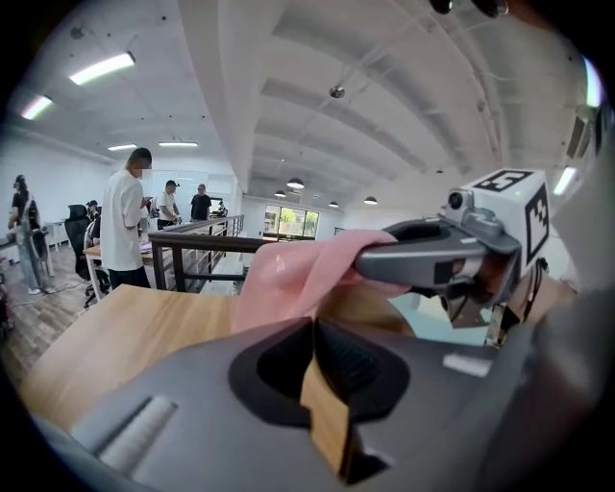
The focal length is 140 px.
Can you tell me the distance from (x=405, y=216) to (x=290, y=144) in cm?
534.0

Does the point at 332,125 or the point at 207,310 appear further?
the point at 332,125

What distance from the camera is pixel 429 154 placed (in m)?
3.40

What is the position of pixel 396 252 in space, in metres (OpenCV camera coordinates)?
(0.062, 0.005, 0.099)

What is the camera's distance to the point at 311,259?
120mm

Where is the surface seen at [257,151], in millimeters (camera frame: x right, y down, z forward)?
(-2075, -3546, 4700)

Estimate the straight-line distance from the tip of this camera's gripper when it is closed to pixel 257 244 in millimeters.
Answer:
814

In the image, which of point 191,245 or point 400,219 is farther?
point 400,219

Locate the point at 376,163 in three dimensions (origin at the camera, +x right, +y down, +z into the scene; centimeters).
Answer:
(247.1, -316.7, 491.9)

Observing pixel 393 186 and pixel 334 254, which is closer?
pixel 334 254

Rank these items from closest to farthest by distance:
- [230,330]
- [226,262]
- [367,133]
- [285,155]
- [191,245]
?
[230,330] < [191,245] < [226,262] < [367,133] < [285,155]

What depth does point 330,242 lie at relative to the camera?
11.9cm

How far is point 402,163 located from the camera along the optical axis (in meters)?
4.50

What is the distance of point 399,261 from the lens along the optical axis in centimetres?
9.6

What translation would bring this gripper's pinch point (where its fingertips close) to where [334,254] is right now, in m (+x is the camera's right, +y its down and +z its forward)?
(0.010, -0.046, 0.006)

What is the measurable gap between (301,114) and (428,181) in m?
5.11

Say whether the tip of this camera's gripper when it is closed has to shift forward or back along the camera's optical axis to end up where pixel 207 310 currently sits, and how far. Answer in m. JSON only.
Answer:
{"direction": "forward", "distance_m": 0.408}

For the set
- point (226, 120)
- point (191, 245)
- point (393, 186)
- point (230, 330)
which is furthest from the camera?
point (393, 186)

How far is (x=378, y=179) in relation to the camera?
235.74 inches

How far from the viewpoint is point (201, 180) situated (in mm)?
4106

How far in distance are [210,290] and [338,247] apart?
7.056 feet

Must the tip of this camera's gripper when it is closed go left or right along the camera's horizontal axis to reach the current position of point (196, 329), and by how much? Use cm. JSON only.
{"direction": "left", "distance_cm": 43.7}

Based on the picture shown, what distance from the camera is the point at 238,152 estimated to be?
8.058 feet

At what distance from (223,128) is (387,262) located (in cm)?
225.3

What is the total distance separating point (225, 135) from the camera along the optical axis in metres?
1.52

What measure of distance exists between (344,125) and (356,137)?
701 millimetres

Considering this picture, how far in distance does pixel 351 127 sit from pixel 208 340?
4.49 metres
